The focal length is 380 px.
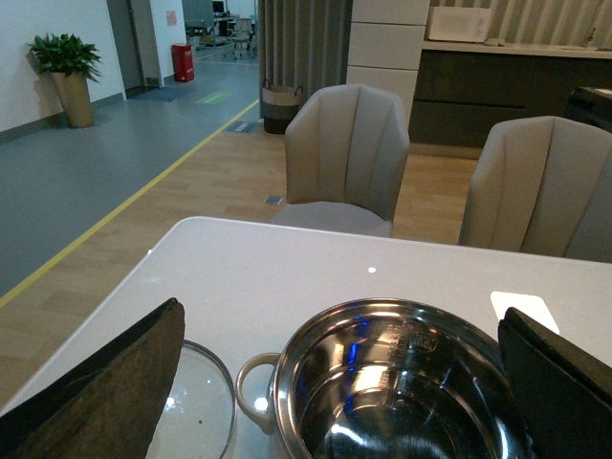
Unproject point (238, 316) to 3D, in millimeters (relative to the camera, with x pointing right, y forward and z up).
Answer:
(-107, 612, -130)

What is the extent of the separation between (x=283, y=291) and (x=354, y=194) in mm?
986

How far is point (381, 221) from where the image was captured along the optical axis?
1492mm

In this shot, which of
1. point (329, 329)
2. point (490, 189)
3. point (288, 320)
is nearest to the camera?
point (329, 329)

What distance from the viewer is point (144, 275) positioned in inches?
27.49

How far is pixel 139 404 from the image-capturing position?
0.258 ft

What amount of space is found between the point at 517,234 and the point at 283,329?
0.94m

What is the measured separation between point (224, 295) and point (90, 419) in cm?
60.7

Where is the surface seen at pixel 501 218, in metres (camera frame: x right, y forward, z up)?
(0.602, 1.166, 0.051)

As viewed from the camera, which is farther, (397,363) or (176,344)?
(397,363)

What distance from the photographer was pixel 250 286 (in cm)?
68.0

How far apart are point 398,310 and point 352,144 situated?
1.20m

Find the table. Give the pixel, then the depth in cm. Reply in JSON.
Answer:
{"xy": [287, 259], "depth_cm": 75.2}

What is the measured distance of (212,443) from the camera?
1.364 feet

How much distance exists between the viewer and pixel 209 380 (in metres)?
0.49

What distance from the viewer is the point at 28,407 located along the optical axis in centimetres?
6.2

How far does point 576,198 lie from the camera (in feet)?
3.67

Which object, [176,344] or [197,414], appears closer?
[176,344]
